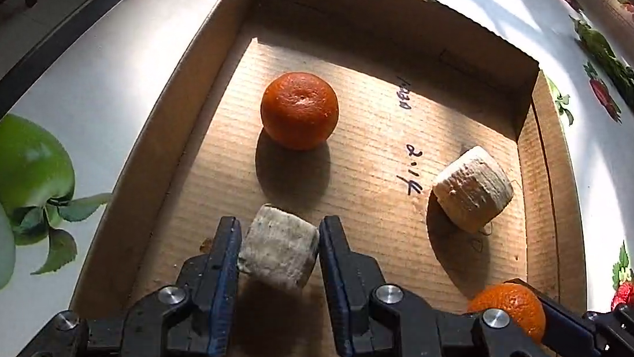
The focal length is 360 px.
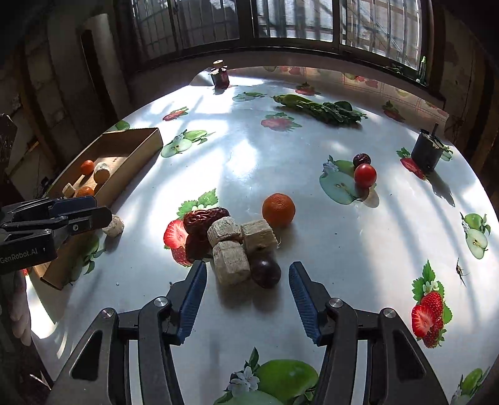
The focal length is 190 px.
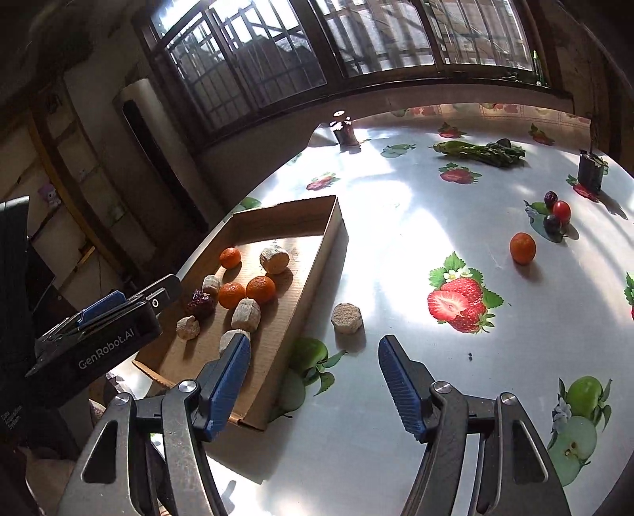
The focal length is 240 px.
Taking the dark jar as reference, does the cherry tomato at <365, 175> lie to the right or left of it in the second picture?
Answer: right
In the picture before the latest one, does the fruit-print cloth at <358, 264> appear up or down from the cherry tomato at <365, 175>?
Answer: down
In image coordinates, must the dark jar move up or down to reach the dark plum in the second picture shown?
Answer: down
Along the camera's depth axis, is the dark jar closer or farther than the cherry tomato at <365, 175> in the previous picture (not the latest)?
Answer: farther
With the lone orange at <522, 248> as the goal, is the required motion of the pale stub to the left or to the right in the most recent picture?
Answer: right
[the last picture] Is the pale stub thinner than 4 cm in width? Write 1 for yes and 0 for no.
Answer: 1
